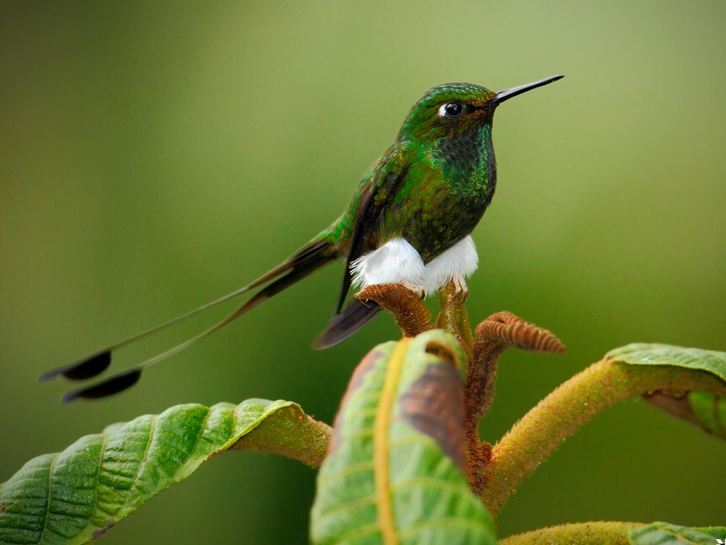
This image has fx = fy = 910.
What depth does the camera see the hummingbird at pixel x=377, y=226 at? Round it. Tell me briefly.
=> In this image, the depth of the hummingbird at pixel x=377, y=226 is roughly 20 centimeters.
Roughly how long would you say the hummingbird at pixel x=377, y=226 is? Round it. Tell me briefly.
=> Physically, the hummingbird at pixel x=377, y=226 is about 12 centimeters in length.
